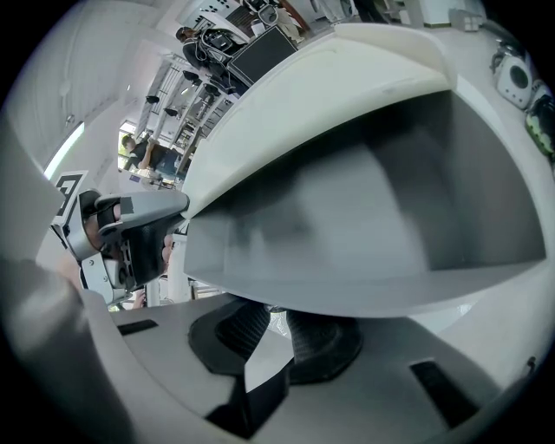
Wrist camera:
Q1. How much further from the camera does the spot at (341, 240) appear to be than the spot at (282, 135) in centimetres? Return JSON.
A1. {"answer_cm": 3.8}

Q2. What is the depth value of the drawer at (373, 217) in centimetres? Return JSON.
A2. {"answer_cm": 8.8}

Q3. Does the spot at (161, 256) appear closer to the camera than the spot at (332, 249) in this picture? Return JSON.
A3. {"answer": false}

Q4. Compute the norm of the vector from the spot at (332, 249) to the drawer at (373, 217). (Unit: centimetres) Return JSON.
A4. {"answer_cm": 4.1}

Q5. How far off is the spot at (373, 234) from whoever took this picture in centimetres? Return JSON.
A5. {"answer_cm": 8.6}

